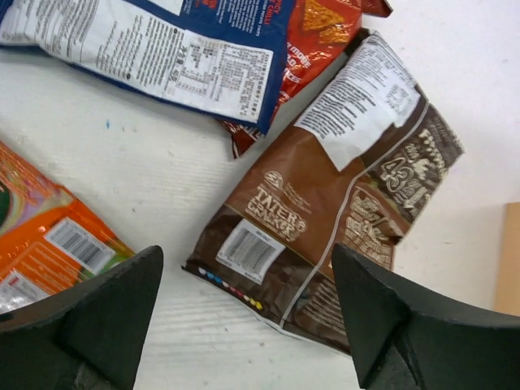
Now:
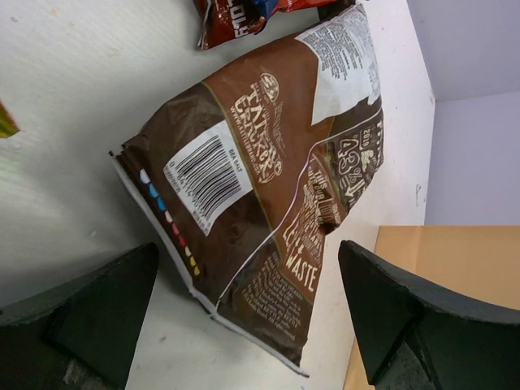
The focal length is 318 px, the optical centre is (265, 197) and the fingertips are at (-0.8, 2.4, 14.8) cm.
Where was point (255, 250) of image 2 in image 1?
[304, 282]
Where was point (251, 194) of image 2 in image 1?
[286, 249]
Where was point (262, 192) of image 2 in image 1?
[294, 245]
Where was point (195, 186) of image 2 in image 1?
[241, 259]
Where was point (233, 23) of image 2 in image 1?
[249, 135]
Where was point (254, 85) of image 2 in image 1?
[260, 186]
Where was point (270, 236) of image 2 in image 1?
[314, 270]
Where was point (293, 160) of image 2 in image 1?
[322, 209]
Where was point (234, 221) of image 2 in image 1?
[281, 268]
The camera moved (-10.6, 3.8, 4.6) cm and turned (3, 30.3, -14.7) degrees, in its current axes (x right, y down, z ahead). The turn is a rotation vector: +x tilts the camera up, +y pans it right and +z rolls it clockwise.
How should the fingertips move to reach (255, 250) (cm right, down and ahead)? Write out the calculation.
Same point in image 1: (304, 282)
Lens distortion: small
Corrected for the turn = (304, 282) rotated by (-3, -30.3, 14.7) degrees = (100, 294)
Disparity in x = 100 - 255 = -155 px
Pixels from centre = 100 - 265 = -165 px
Depth = (focal length * move right - pixels from centre * move ahead) / disparity = (318 * (-10.6) - (-165) * 4.6) / (-155) = (-3370.8 - (-759)) / (-155) = -2611.8 / (-155) = 16.9 cm
Right of the camera = (x - centre x) * depth / focal length = (255 - 265) * 16.9 / 318 = -0.5 cm
Down from the camera = (y - centre y) * depth / focal length = (250 - 197) * 16.9 / 318 = 2.8 cm
Offset = (right, down, depth) - fingertips = (-0.5, 2.8, 16.9) - (-0.8, 2.4, 14.8) = (0.3, 0.4, 2.1) cm
Would closing now pinch that exact spot? maybe
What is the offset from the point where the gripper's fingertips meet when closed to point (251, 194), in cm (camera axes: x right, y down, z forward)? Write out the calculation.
Same point in image 1: (286, 249)
Lens distortion: small
Corrected for the turn = (286, 249) rotated by (-3, -30.3, 14.7) degrees = (88, 254)
Disparity in x = 88 - 251 = -163 px
Pixels from centre = 88 - 265 = -177 px
Depth = (focal length * move right - pixels from centre * move ahead) / disparity = (318 * (-10.6) - (-177) * 4.6) / (-163) = (-3370.8 - (-814.2)) / (-163) = -2556.6 / (-163) = 15.7 cm
Right of the camera = (x - centre x) * depth / focal length = (251 - 265) * 15.7 / 318 = -0.7 cm
Down from the camera = (y - centre y) * depth / focal length = (194 - 197) * 15.7 / 318 = -0.1 cm
Offset = (right, down, depth) - fingertips = (-0.7, -0.1, 15.7) - (-0.8, 2.4, 14.8) = (0.1, -2.5, 0.9) cm
Would closing now pinch that exact spot? no
